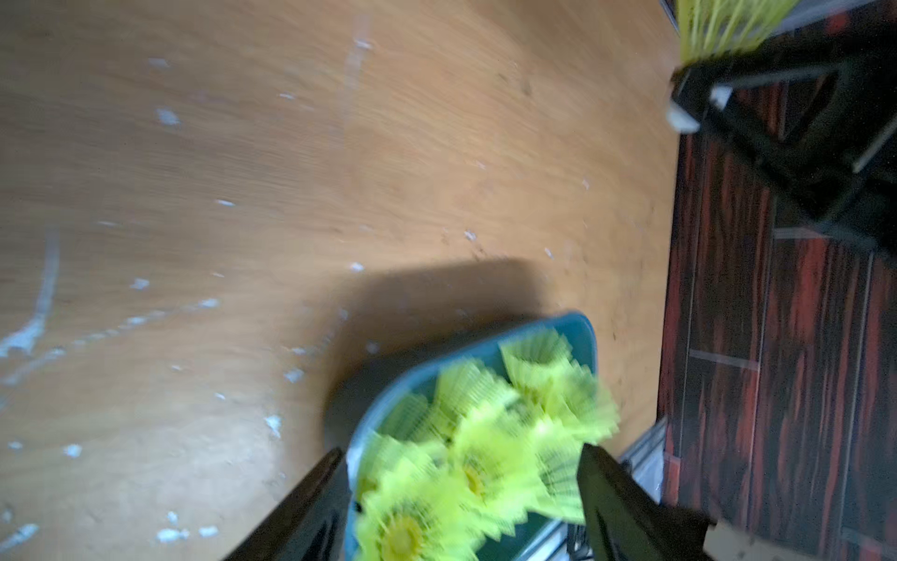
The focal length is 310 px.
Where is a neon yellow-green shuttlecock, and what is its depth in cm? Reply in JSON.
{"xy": [490, 450], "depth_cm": 22.6}
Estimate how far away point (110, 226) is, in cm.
13.6
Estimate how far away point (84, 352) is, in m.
0.134
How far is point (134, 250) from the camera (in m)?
0.141
